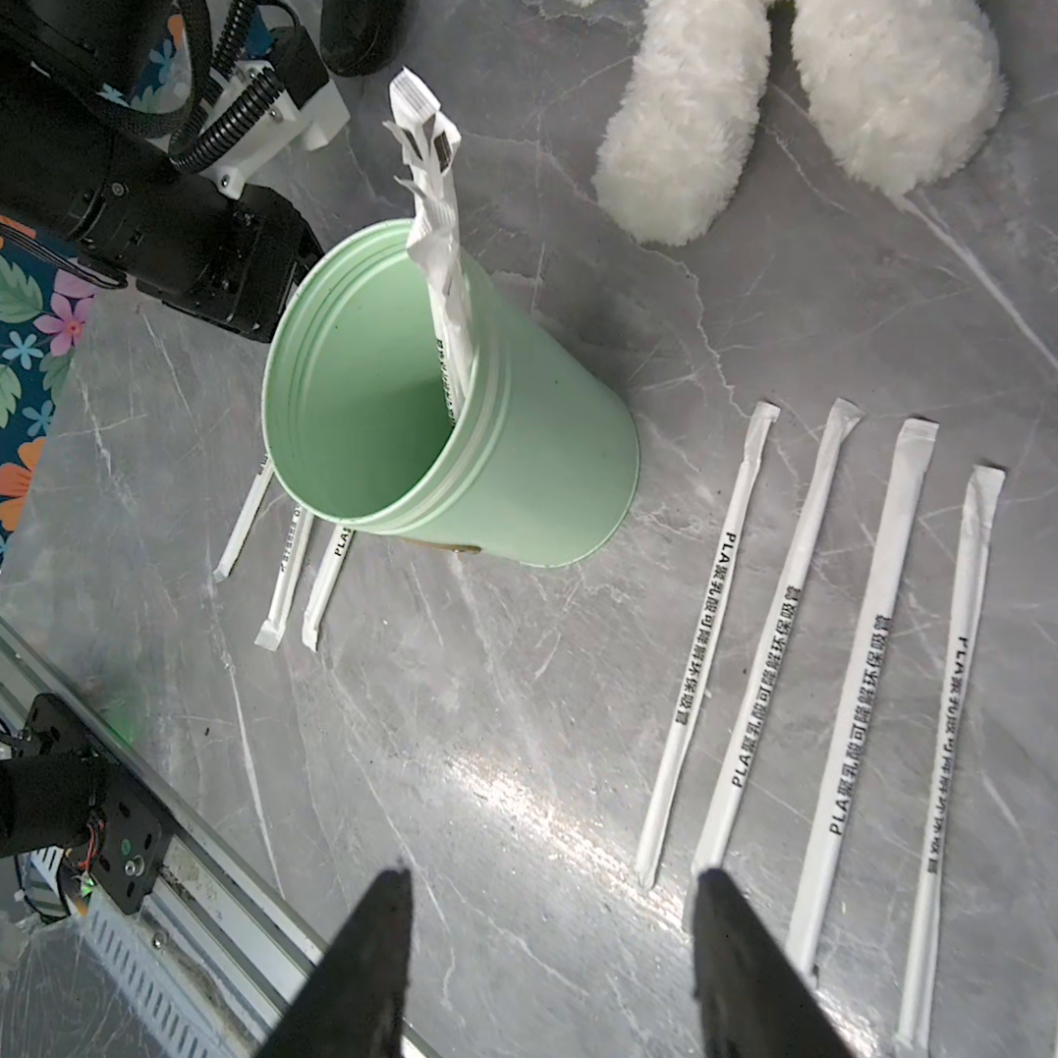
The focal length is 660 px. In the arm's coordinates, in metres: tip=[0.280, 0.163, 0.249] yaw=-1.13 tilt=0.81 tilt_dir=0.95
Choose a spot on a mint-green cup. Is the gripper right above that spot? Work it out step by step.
Mint-green cup: at (516, 482)
Spot straight below the gripper: (770, 759)
Gap right in the picture ~ -0.070 m
Gap up in the picture ~ 0.102 m
Picture right, in the arm's axes = (cos(yaw), sin(yaw)) = (cos(-1.13), sin(-1.13)) = (0.427, -0.904)
Picture up, in the arm's axes = (-sin(yaw), cos(yaw)) = (0.904, 0.427)
Move = gap right * picture right + gap up * picture up = -0.070 * (0.427, -0.904) + 0.102 * (0.904, 0.427) = (0.062, 0.107) m
Goal = tip + move = (0.280, 0.163) + (0.062, 0.107) = (0.342, 0.270) m
Distance to move = sqrt(0.062**2 + 0.107**2) = 0.124 m
Lined up (within 0.02 m)? 0.124 >= 0.02, so no
